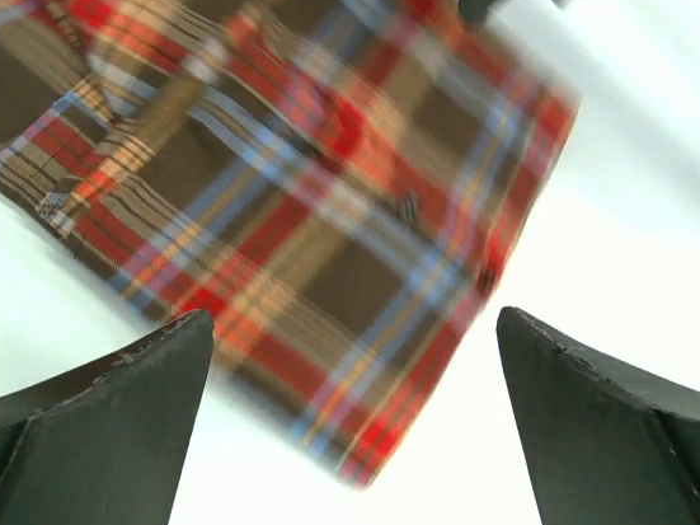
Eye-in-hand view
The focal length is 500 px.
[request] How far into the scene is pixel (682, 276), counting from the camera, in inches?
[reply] 14.5 inches.
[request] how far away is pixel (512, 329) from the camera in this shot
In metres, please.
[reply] 0.137 metres.
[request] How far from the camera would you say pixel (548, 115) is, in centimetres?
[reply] 34.1 centimetres.
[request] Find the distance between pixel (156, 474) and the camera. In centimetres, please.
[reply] 11.0 centimetres.
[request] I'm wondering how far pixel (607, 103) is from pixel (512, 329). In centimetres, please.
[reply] 31.7 centimetres.
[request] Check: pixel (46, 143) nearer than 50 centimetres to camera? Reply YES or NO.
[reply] YES.
